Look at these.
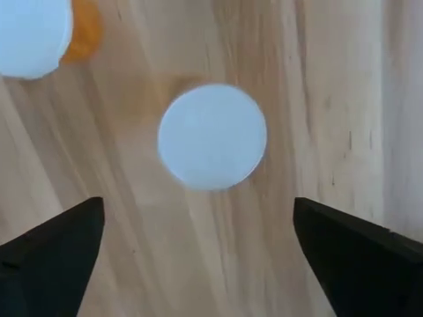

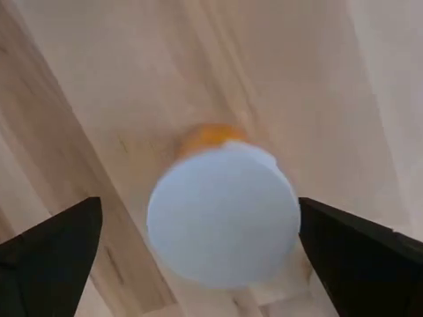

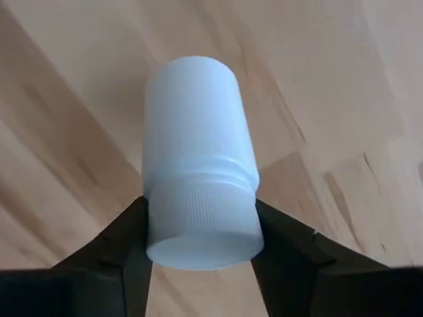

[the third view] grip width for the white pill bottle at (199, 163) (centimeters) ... 3.8
